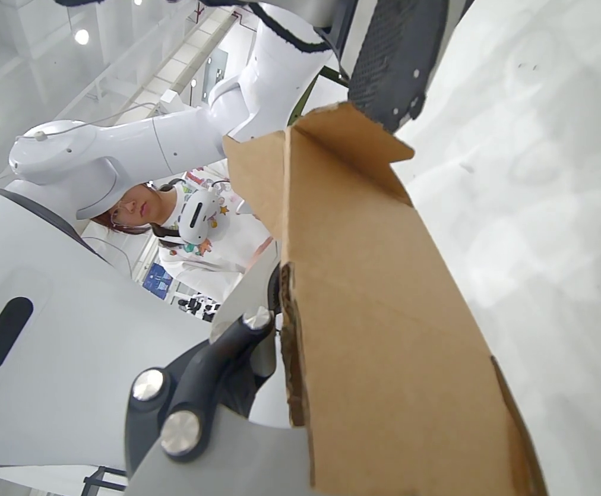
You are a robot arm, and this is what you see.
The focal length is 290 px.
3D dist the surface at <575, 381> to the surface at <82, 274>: 44.9 centimeters
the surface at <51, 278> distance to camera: 28.5 centimeters
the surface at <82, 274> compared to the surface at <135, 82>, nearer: The surface at <82, 274>
